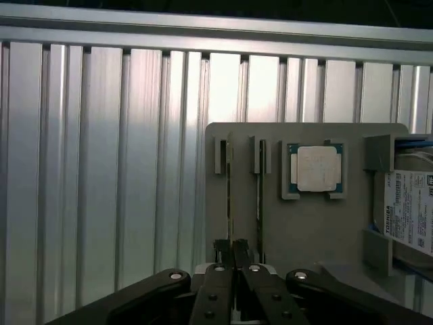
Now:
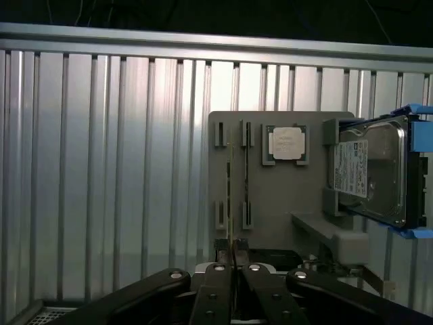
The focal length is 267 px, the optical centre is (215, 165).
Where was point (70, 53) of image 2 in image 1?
[12, 42]
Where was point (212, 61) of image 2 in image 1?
[211, 52]
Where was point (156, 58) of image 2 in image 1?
[133, 49]
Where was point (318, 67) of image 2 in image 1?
[357, 61]
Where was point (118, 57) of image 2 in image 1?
[80, 48]
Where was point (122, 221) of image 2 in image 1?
[85, 275]
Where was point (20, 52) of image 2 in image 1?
out of view
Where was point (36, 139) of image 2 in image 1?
out of view
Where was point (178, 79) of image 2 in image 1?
[164, 76]
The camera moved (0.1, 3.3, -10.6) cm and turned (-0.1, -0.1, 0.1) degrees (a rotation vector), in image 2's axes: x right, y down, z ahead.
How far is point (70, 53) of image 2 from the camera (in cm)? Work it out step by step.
In image 1: (12, 42)
Lens distortion: small
Without the rotation = (12, 42) rotated by (0.1, 0.1, -0.1) degrees = (12, 42)
Parallax in x = 12 - 70 = -58 px
Pixels from centre = 12 - 215 = -203 px
Depth = (focal length * move right - pixels from centre * move ahead) / parallax = (267 * 0.1 - (-203) * (-10.6)) / (-58) = (26.7 - 2151.8) / (-58) = -2125.1 / (-58) = 36.6 cm
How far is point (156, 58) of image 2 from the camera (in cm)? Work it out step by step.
In image 1: (133, 49)
Lens distortion: small
Without the rotation = (133, 49) rotated by (0.1, 0.1, -0.1) degrees = (133, 49)
Parallax in x = 133 - 156 = -23 px
Pixels from centre = 133 - 215 = -82 px
Depth = (focal length * move right - pixels from centre * move ahead) / parallax = (267 * 0.1 - (-82) * (-10.6)) / (-23) = (26.7 - 869.2) / (-23) = -842.5 / (-23) = 36.6 cm
